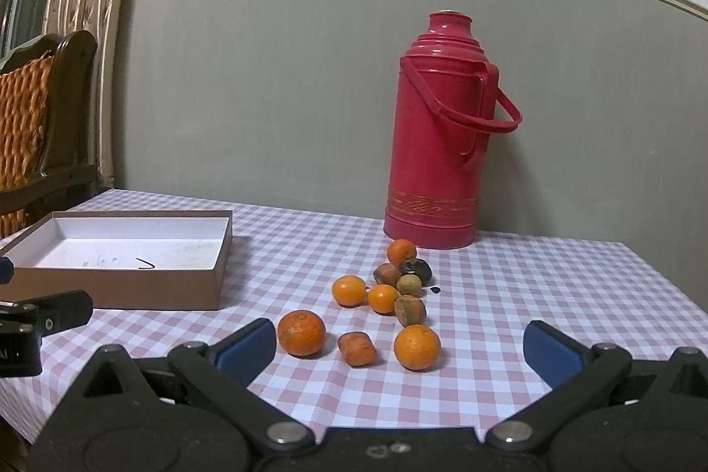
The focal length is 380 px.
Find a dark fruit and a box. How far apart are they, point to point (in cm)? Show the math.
Dark fruit: at (411, 267), depth ~ 45.9 cm
Box: at (106, 253), depth ~ 42.3 cm
Gap in the image plane ~ 42.9 cm
Depth gap = 45.9 - 42.3 = 3.6 cm
Straight-line distance = sqrt(gap in the image plane**2 + depth gap**2) = sqrt(42.9**2 + 3.6**2) = 43.1 cm
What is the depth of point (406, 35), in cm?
63.8
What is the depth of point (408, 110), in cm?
55.2
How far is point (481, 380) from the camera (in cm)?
30.1
